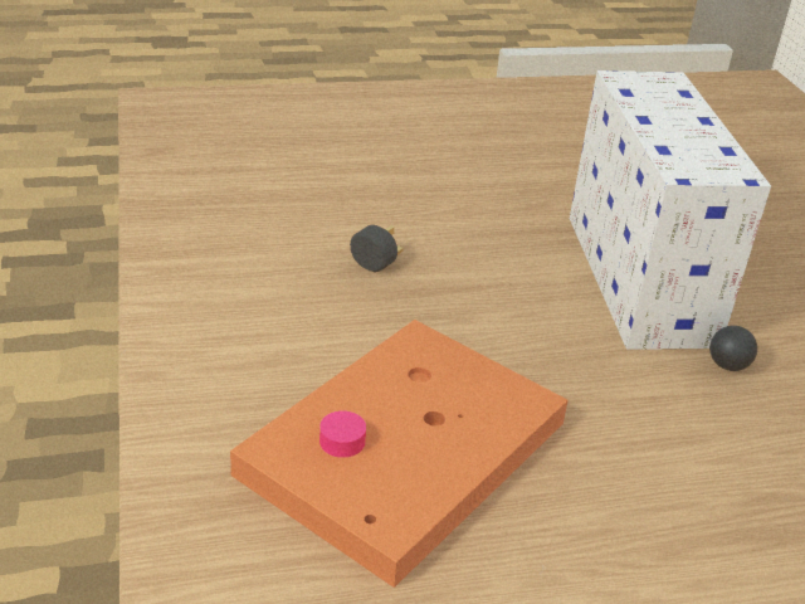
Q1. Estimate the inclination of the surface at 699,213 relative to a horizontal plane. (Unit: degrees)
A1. 90 degrees

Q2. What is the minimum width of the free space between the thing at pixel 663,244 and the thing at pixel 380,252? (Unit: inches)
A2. 7 inches

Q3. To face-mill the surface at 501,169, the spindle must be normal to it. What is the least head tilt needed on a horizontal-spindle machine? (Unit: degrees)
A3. 90 degrees

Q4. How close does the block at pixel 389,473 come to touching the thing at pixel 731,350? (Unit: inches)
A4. 6 inches

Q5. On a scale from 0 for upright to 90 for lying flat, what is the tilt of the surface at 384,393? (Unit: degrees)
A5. 90 degrees

